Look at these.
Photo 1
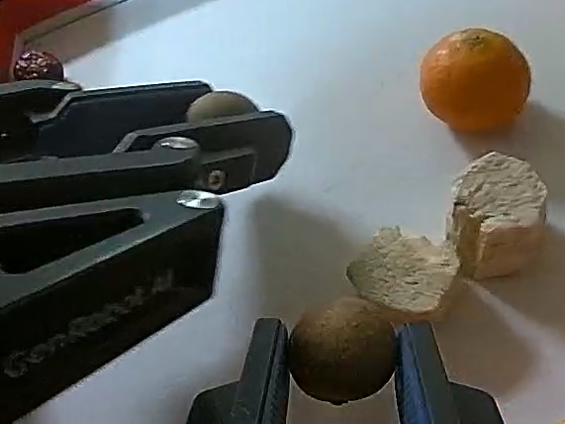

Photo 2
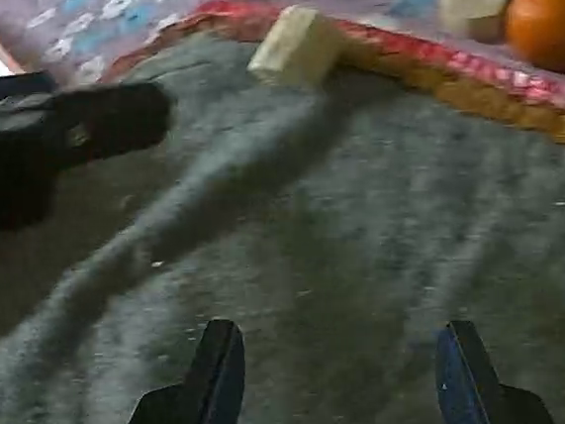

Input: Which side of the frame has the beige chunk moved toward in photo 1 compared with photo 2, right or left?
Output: Right.
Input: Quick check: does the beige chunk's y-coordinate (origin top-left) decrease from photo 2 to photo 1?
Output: No.
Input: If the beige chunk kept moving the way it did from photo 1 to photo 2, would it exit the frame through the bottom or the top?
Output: The top.
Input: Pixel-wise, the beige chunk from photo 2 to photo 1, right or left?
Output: Right.
